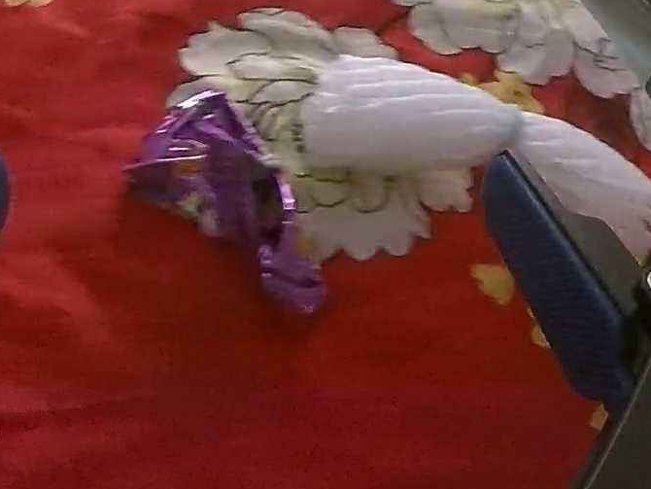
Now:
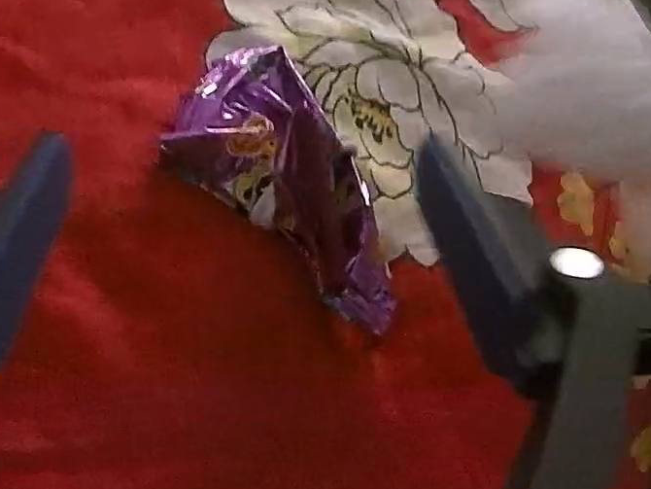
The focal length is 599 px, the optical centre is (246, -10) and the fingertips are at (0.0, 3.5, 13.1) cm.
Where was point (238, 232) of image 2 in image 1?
[195, 240]
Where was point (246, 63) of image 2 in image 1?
[193, 106]
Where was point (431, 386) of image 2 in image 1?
[366, 358]
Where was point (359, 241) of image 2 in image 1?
[283, 240]
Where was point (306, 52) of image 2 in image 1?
[252, 93]
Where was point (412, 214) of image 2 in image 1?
[345, 220]
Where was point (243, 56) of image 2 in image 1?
[192, 101]
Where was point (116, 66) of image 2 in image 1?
[91, 118]
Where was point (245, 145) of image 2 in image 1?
[191, 170]
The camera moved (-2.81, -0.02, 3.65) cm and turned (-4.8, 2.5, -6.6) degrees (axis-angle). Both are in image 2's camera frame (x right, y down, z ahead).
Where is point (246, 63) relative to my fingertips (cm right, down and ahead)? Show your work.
Same point in image 1: (193, 106)
Lens distortion: small
Corrected for the turn = (193, 106) rotated by (4.8, -2.5, 6.6) degrees = (157, 47)
Disparity in x = 157 - 246 = -89 px
Pixels from centre = 157 - 246 = -89 px
Depth = (focal length × move right - pixels from centre × move ahead) / disparity = (599 × (-2.81) - (-89) × 3.65) / (-89) = (-1683.19 - (-324.85)) / (-89) = -1358.34 / (-89) = 15.3 cm
Right of the camera = (x - centre x) × depth / focal length = (246 - 246) × 15.3 / 599 = 0.0 cm
Down from the camera = (y - centre y) × depth / focal length = (63 - (-10)) × 15.3 / 599 = 1.9 cm
From the fingertips = (right, down, depth) - fingertips = (0.0, 1.9, 15.3) - (0.0, 3.5, 13.1) = (0.0, -1.6, 2.2) cm
Between the fingers? no
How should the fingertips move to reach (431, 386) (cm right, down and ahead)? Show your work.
Same point in image 1: (366, 358)
Lens distortion: too large to triangulate
Depth ≈ 11.7 cm
Right of the camera ≈ 4.5 cm
Down from the camera ≈ 9.6 cm
From the fingertips = (right, down, depth) - fingertips = (4.5, 9.6, 11.7) - (0.0, 3.5, 13.1) = (4.5, 6.1, -1.4) cm
Between the fingers? no
